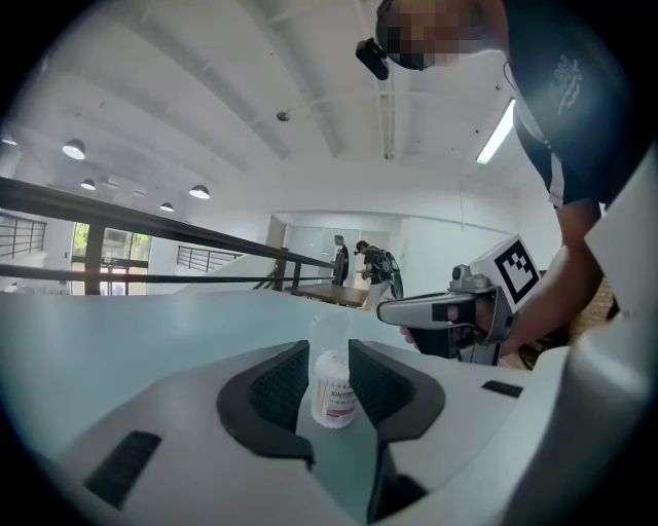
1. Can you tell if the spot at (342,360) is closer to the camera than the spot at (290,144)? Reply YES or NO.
YES.
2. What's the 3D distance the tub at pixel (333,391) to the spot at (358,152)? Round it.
3.9 m.
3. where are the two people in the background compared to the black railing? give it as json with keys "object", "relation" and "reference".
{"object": "two people in the background", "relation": "next to", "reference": "black railing"}
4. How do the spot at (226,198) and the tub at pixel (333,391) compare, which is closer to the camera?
The tub at pixel (333,391).
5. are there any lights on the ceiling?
yes, there are several lights on the ceiling.
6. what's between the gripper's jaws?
a small clear bottle with a white label
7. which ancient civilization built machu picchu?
the inca built machu picchu in the 15th century.
